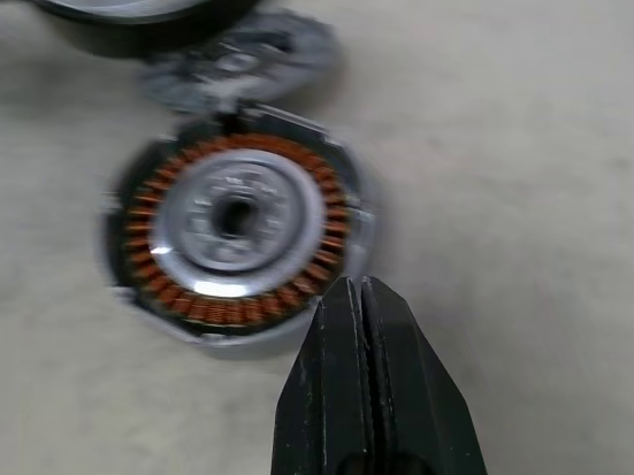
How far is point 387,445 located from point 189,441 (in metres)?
0.084

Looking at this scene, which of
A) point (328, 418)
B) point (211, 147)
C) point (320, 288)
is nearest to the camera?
point (328, 418)

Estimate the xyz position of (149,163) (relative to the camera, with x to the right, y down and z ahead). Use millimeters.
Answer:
(-55, -24, 149)

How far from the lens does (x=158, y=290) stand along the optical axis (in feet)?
0.438

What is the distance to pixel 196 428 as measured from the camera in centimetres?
12.9

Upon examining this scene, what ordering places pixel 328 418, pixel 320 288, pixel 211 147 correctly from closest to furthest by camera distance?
pixel 328 418, pixel 320 288, pixel 211 147

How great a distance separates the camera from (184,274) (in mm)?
136

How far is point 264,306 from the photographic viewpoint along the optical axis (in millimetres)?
131

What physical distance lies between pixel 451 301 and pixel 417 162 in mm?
60

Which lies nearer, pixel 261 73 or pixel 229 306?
pixel 229 306

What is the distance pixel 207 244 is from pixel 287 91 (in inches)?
3.30

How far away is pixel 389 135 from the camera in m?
0.187

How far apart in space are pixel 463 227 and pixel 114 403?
0.126 metres

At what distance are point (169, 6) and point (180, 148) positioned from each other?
47 mm

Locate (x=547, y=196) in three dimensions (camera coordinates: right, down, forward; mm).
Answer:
(85, -15, 169)

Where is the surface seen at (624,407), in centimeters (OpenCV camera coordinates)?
(8.4, 4.6, 12.6)

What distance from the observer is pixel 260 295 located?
0.133 metres

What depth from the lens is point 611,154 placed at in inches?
7.09

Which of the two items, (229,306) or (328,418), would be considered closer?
(328,418)

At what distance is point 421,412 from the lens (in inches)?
2.56

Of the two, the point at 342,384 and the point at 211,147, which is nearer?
the point at 342,384

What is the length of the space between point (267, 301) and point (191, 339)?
0.97 inches

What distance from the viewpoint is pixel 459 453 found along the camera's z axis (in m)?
0.062
